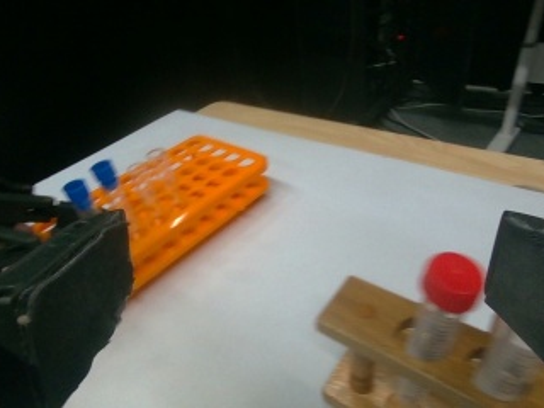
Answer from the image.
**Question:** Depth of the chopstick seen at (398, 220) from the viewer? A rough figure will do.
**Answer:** Chopstick not visible.

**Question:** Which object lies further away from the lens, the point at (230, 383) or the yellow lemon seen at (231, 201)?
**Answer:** No yellow lemon visible.

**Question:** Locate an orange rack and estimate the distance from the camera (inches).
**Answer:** (191, 196), 14 inches

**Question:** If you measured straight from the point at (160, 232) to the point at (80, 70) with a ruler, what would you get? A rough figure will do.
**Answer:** 40 inches.

